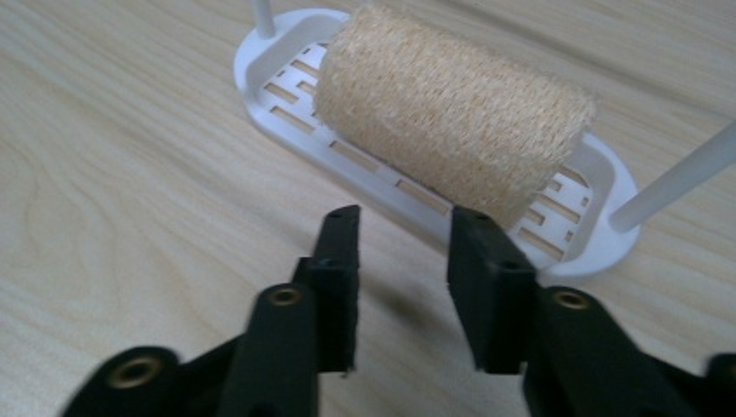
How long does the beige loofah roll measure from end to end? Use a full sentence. Taking its longest dimension, the beige loofah roll measures about 0.077 m.
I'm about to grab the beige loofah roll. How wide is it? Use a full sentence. The beige loofah roll is roughly 0.044 m across.
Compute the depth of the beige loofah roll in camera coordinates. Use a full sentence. The beige loofah roll sits 0.107 m from the camera.
